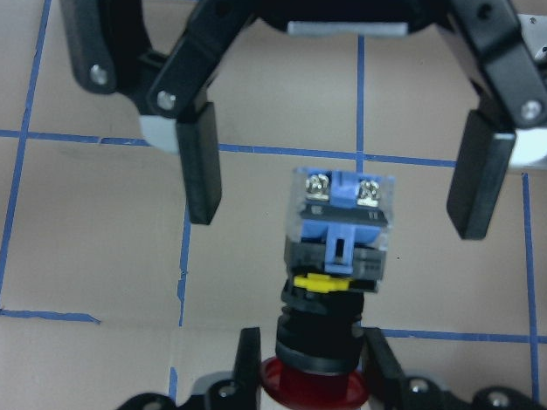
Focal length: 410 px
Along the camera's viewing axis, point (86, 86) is 122 mm out.
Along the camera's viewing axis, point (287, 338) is 135 mm out.
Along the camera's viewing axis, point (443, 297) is 557 mm out.
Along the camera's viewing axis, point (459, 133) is 603 mm out.
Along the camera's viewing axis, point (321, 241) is 131 mm out.
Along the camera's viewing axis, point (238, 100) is 598 mm out.
